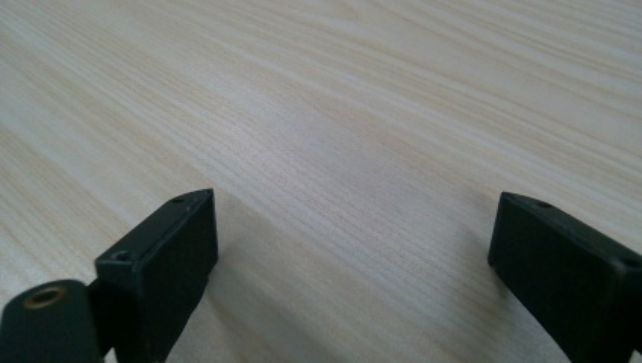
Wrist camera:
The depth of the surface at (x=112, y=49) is 148 millimeters.
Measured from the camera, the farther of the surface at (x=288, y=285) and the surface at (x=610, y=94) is the surface at (x=610, y=94).
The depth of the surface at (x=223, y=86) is 137 millimeters.
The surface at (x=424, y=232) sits 107 millimeters from the camera.
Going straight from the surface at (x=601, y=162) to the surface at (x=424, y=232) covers 72 millimeters.
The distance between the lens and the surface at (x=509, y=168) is 117 millimeters.
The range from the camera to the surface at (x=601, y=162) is 118 millimeters.
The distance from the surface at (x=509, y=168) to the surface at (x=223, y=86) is 115 millimeters.
